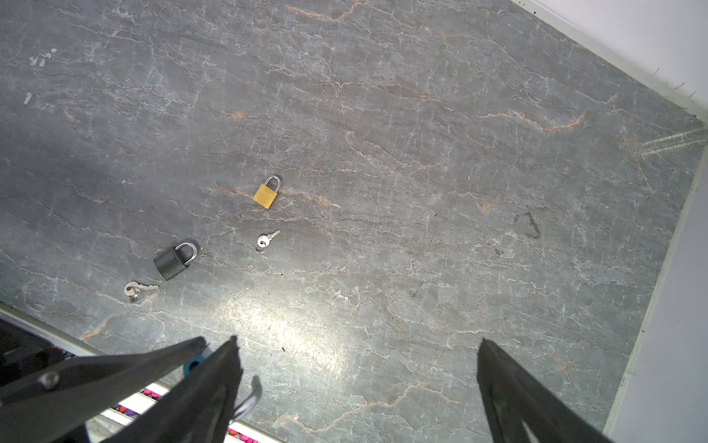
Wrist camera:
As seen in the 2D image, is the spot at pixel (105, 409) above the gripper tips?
No.
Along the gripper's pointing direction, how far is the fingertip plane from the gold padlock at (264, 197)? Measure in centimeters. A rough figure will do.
25 cm.
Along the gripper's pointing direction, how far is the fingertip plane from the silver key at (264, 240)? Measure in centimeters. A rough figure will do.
23 cm.
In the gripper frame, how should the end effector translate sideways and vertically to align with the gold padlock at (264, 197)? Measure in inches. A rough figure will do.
Go 5 in left and 2 in down.
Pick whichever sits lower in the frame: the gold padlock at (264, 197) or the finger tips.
The finger tips are lower in the frame.
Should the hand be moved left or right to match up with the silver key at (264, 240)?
Hmm, left.
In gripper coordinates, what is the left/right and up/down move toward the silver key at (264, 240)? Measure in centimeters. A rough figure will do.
It's 13 cm left and 10 cm down.
